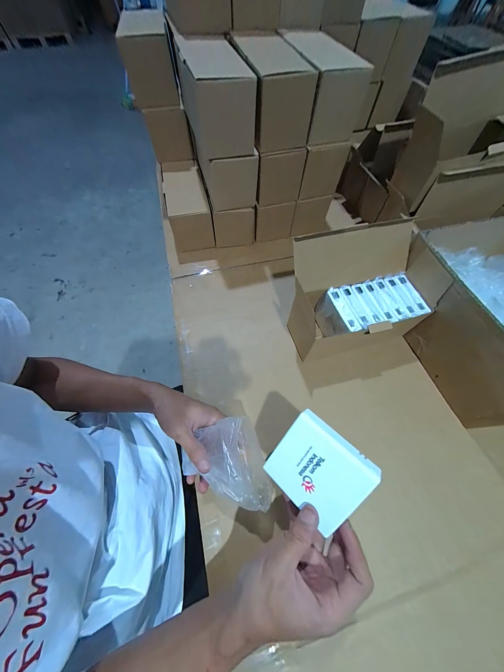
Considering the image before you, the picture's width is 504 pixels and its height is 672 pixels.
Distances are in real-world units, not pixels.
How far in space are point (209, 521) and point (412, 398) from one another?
0.383m

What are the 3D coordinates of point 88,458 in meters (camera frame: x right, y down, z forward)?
(-0.208, 0.156, 0.283)

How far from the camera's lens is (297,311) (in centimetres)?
39.6

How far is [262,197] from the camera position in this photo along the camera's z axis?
1.577ft

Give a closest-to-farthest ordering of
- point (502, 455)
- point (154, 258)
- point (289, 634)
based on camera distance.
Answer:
point (289, 634) < point (502, 455) < point (154, 258)

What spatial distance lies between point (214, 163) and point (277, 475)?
501 mm

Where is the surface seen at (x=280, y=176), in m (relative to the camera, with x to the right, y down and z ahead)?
(0.057, -0.323, 0.449)

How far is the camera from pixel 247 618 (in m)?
0.198

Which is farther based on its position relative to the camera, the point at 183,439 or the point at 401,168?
the point at 401,168

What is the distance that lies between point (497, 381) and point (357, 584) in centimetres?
31.3

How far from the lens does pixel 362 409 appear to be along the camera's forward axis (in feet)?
1.281

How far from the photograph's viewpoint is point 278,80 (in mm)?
337

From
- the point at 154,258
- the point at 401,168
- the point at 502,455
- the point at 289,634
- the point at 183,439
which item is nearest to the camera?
the point at 289,634

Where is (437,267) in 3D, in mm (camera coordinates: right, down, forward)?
(294, -108, 351)

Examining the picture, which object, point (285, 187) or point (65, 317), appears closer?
point (285, 187)

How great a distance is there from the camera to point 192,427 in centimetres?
30.0

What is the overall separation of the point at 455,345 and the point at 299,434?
314 millimetres

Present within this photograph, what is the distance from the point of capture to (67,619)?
0.214 m

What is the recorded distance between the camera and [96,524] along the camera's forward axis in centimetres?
27.9

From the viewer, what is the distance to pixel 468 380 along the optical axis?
1.139 ft

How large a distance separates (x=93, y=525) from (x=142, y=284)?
151.7cm

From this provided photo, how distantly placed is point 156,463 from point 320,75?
0.683 meters

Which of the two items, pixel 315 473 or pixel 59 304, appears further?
pixel 59 304
